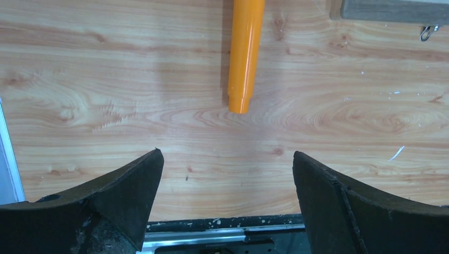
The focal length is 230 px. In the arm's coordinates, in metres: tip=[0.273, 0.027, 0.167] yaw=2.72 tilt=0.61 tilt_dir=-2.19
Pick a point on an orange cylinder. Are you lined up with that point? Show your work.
Orange cylinder: at (243, 81)
Spot straight below the gripper: (210, 106)
Gap right in the image ≈ 0.037 m
Gap up in the image ≈ 0.035 m
Image right, in the arm's axes = (cos(yaw), sin(yaw)) = (cos(2.72), sin(2.72)) = (-0.912, 0.409)
Image up, in the arm's axes = (-sin(yaw), cos(yaw)) = (-0.409, -0.912)
Move = gap right × image right + gap up × image up = 0.037 × (-0.912, 0.409) + 0.035 × (-0.409, -0.912) = (-0.048, -0.017) m
Target = tip + move = (0.273, 0.027) + (-0.048, -0.017) = (0.225, 0.010) m
Length of the move = √((-0.048)² + (-0.017)²) = 0.051 m
Lined up (within 0.02 m)? 0.051 ≥ 0.02, so no
